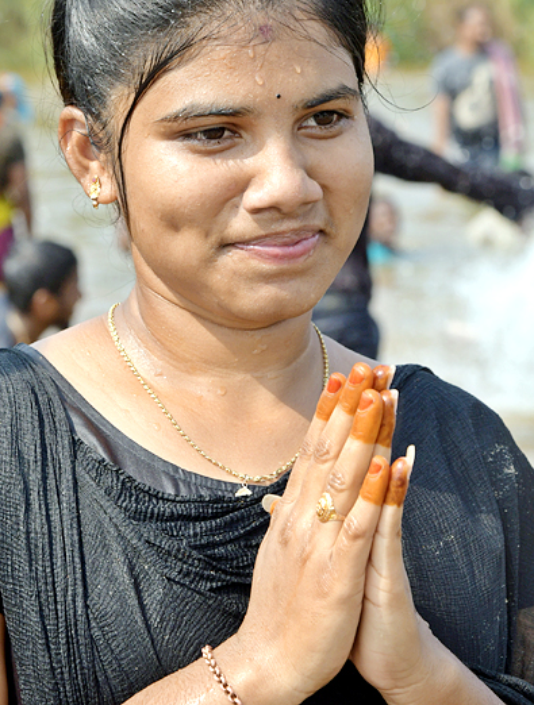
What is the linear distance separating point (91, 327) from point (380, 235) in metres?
8.98

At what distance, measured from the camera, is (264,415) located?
178 centimetres

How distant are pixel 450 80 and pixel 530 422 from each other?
4.26 m

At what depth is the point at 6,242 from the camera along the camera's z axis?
783cm

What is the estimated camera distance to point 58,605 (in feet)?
4.93

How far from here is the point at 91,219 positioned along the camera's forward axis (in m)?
2.16

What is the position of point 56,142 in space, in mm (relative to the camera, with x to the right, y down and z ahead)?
(-303, -302, 1794)

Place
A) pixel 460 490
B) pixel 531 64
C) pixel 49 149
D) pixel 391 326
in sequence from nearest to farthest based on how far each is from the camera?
pixel 460 490, pixel 391 326, pixel 49 149, pixel 531 64

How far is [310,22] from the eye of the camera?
1.61 meters

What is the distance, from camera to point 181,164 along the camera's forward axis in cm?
154

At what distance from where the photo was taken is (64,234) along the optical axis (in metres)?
11.8

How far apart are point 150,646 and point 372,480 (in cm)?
37

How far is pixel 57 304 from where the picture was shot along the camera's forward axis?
4.98 meters

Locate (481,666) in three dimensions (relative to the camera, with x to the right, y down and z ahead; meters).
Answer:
(0.29, 0.42, 1.67)

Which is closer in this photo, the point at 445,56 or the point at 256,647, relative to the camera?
the point at 256,647

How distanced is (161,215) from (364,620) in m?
0.56

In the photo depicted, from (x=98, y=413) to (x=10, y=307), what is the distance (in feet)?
11.8

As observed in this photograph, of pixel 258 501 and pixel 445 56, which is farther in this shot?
pixel 445 56

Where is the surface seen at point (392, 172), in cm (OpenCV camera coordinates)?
(41, -59, 408)

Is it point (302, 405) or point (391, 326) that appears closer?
point (302, 405)

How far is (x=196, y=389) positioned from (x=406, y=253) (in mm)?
9774

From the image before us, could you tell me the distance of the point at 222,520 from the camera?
160cm

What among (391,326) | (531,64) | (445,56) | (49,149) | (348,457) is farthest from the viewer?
(531,64)
